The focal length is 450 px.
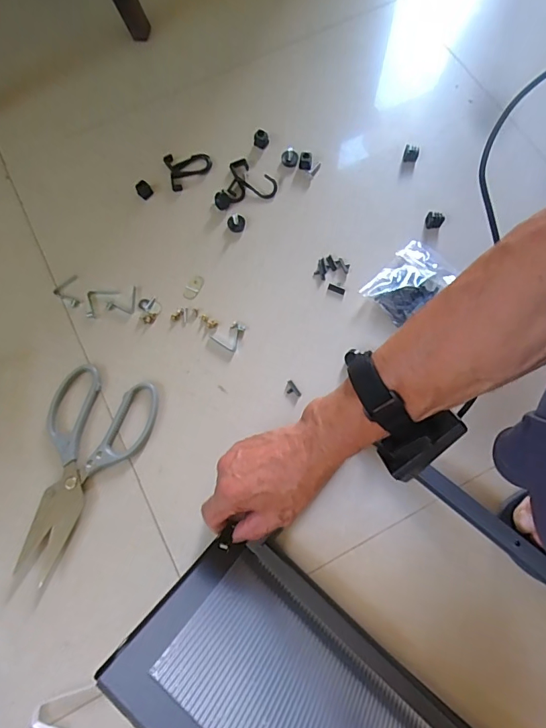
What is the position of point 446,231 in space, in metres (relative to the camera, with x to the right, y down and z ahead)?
(0.206, -0.157, 0.531)

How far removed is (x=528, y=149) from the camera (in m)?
0.557

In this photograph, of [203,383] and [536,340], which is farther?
[203,383]

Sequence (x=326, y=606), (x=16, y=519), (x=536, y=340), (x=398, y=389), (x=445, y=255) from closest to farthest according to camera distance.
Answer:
(x=536, y=340), (x=398, y=389), (x=326, y=606), (x=16, y=519), (x=445, y=255)

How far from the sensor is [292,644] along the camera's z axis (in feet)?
1.220

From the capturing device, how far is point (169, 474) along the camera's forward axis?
0.455 metres

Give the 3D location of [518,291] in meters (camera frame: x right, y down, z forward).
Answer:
(0.144, -0.042, 0.261)

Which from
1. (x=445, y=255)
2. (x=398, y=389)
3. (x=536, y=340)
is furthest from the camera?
(x=445, y=255)

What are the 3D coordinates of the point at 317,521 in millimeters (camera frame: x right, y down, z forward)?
(44, 155, 438)

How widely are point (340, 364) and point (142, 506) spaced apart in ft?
0.821

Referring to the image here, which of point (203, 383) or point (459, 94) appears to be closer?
point (203, 383)

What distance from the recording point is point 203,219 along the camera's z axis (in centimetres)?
54.6

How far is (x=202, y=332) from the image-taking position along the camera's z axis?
0.497 meters

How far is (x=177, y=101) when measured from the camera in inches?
24.46

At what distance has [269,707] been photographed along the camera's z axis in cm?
32.7

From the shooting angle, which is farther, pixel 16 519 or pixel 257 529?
pixel 16 519

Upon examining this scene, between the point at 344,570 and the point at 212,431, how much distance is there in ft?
0.610

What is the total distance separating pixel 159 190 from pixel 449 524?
503 mm

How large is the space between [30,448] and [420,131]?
0.582m

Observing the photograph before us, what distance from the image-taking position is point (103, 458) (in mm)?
449

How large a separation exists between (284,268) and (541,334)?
307mm

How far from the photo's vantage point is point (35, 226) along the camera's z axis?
54.4 centimetres

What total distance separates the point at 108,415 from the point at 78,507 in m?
0.094
